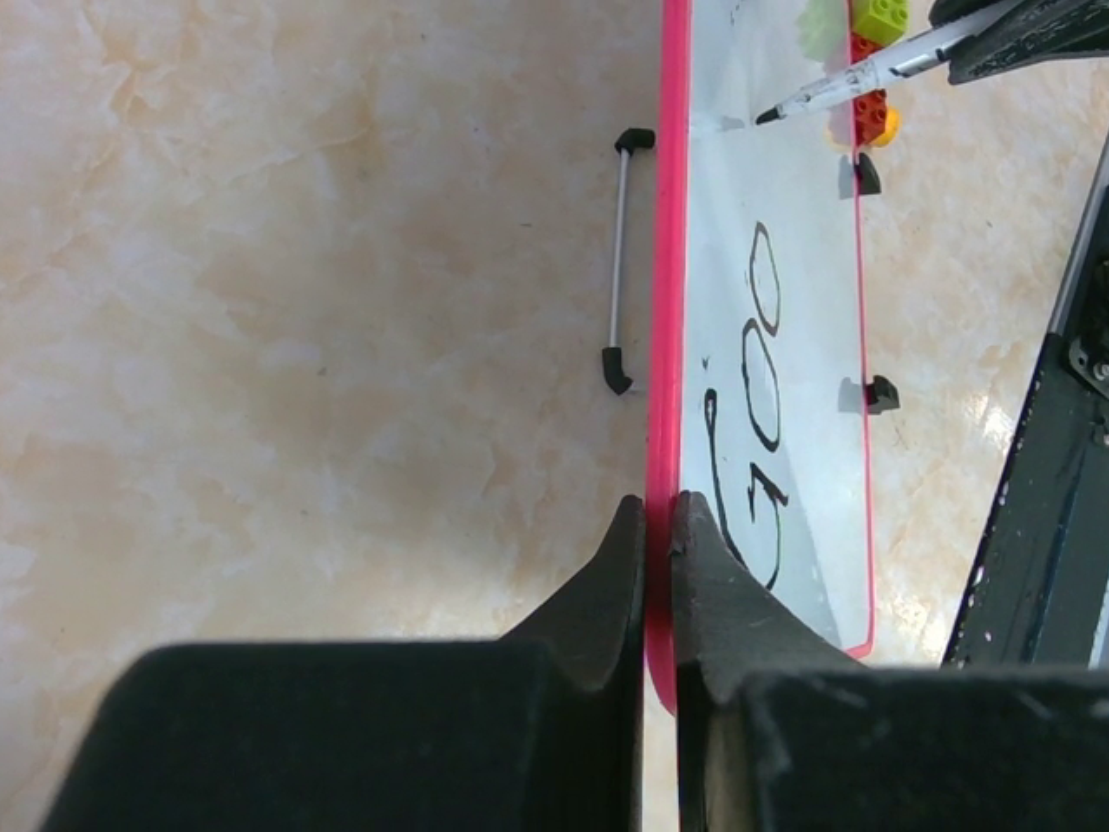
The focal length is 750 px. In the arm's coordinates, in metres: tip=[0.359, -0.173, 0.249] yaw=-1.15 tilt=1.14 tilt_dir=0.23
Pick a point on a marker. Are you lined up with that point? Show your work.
Marker: pixel (920, 51)
Where the gripper would land if lowered vertically: (470, 559)
Error right in the image ≈ 0.076 m
Error up in the image ≈ 0.130 m
Image right, in the arm's axes = (cos(yaw), sin(yaw)) = (cos(-1.15), sin(-1.15)) = (0.408, -0.913)
Image up, in the arm's axes = (-sin(yaw), cos(yaw)) = (0.913, 0.408)
Move = error right × image right + error up × image up = 0.076 × (0.408, -0.913) + 0.130 × (0.913, 0.408) = (0.150, -0.016) m
Target = tip + move = (0.359, -0.173) + (0.150, -0.016) = (0.509, -0.189) m
Distance to move = √(0.150² + (-0.016)²) = 0.151 m
Lined up (within 0.02 m)? 0.151 ≥ 0.02, so no
